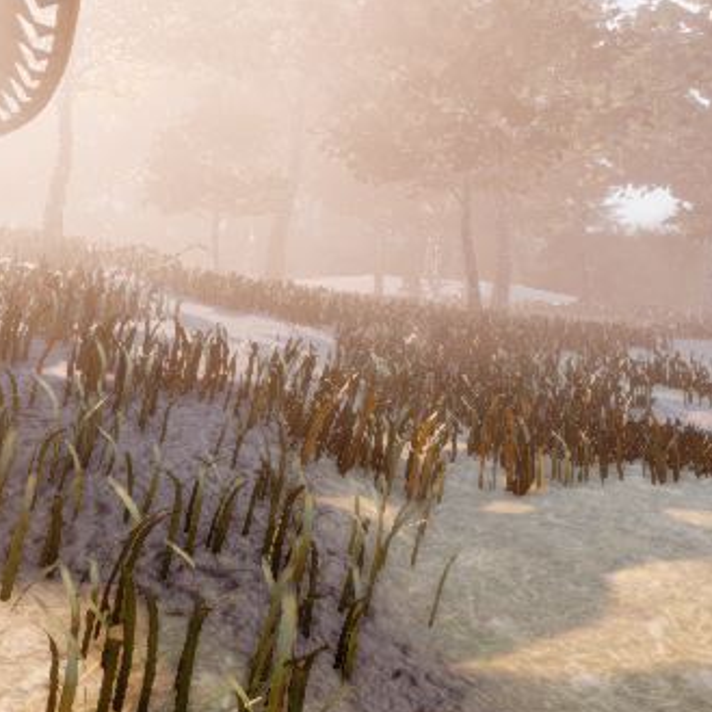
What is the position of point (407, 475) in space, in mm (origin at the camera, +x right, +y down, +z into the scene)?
(656, 1499, 9839)

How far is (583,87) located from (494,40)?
15.5 m

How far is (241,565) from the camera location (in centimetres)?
632

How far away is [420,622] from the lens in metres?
6.20

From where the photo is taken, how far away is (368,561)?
7210 millimetres

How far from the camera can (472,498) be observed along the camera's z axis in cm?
1015

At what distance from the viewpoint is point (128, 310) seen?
756 inches

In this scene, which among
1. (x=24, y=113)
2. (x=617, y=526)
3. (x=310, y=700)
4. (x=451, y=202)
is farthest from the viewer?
(x=451, y=202)

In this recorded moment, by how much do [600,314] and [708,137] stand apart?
60.8 feet

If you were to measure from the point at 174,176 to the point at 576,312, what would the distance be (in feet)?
132

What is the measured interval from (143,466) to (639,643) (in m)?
4.91

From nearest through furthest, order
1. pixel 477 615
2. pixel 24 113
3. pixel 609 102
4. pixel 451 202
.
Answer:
pixel 477 615 < pixel 24 113 < pixel 609 102 < pixel 451 202

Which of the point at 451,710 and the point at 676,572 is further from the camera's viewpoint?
the point at 676,572

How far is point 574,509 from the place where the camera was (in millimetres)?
10116

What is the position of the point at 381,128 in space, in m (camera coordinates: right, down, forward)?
(1.58, -14.41, 41.84)

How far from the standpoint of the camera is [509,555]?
26.9 ft

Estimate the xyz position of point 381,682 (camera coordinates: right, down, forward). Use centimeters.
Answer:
(15, 214, 519)

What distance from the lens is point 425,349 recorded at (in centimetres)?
2368

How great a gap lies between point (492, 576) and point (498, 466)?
15.8 ft

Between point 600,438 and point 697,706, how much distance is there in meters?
6.04

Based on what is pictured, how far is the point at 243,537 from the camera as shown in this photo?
6.88 metres

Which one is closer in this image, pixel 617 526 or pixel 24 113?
pixel 617 526

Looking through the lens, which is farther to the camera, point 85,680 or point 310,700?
point 310,700
